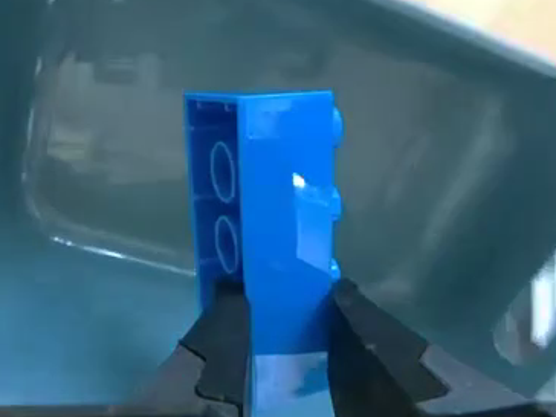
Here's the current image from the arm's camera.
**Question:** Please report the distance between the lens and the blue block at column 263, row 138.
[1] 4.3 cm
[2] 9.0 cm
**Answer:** 2

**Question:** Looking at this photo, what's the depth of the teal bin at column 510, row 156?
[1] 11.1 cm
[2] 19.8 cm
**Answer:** 2

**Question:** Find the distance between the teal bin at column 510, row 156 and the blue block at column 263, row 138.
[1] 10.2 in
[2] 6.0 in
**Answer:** 2

